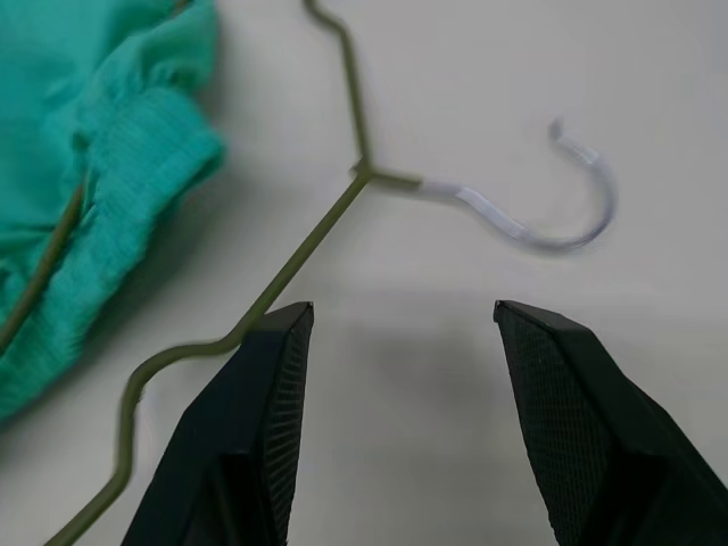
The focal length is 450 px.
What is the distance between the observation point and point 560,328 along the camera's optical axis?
78mm

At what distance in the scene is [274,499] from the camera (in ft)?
0.209

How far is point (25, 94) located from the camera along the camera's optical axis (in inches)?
5.47

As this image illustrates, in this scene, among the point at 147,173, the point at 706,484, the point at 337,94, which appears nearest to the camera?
the point at 706,484

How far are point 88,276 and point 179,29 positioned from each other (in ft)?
0.246

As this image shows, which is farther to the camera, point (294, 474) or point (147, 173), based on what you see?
point (147, 173)

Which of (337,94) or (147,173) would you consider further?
(337,94)

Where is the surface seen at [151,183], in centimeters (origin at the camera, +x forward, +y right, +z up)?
(11.0, -5.1, 2.2)

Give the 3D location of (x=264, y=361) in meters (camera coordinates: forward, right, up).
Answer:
(0.070, -0.015, -0.014)

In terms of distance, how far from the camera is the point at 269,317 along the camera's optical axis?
0.283ft

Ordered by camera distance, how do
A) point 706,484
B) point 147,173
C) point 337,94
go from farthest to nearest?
1. point 337,94
2. point 147,173
3. point 706,484

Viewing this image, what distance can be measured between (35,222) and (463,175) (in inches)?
5.19

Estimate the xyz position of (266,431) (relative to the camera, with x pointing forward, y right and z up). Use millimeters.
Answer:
(62, -13, -22)

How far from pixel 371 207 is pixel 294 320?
0.226ft

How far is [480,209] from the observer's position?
0.488ft

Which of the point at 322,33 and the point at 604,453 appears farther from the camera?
the point at 322,33

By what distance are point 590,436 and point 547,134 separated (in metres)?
0.128

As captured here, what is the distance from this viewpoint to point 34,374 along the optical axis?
11.3 cm

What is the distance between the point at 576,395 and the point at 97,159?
0.401 feet

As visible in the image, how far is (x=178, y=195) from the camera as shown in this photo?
110mm

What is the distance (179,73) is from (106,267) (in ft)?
0.190

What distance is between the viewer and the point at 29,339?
0.115 metres

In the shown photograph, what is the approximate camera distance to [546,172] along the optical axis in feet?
0.514
